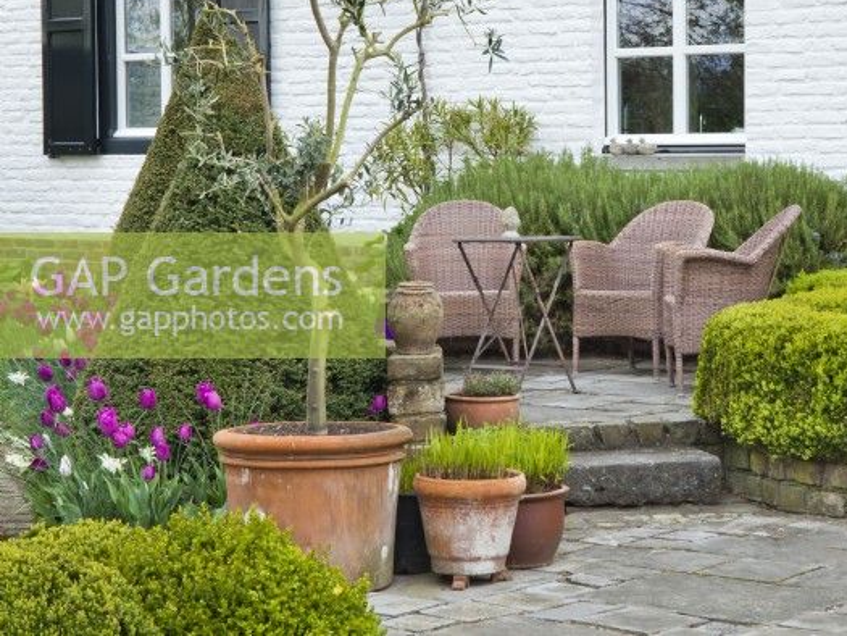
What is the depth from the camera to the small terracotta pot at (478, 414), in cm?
663.7
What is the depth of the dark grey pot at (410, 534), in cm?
596.5
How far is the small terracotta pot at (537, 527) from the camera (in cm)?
603.1
